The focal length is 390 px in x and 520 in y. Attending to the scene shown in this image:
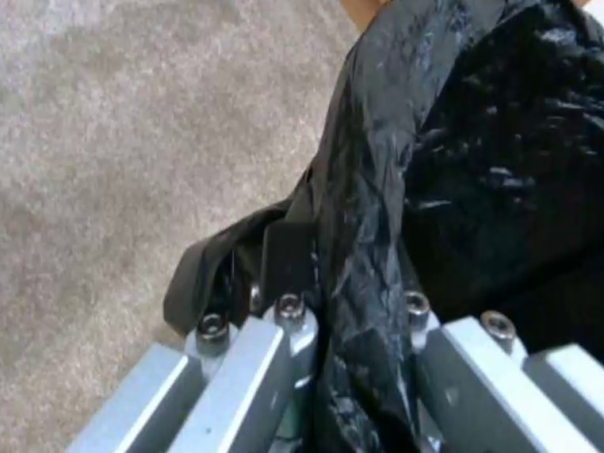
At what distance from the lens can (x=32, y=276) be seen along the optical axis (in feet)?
0.930

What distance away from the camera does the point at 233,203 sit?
1.317 feet

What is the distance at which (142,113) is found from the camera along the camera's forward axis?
37.2cm

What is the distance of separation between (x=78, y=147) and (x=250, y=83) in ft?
0.672

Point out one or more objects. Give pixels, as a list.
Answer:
- black bag (466, 130)

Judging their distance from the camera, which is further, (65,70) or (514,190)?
(65,70)

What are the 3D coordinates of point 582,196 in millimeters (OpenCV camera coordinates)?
(139, -11, 197)

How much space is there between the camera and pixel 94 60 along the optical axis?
1.186ft

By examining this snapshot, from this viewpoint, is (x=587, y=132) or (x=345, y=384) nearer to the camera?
(x=345, y=384)

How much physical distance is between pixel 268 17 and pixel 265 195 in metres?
0.209

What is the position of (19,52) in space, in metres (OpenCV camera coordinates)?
(-0.245, -0.113, 0.325)

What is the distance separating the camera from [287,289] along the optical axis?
4.16 inches

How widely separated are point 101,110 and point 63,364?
0.173 meters

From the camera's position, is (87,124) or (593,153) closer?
(593,153)

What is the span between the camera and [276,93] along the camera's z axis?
485mm

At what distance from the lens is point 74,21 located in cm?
36.2

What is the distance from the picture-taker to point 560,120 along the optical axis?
0.185 meters

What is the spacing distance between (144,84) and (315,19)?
287 mm
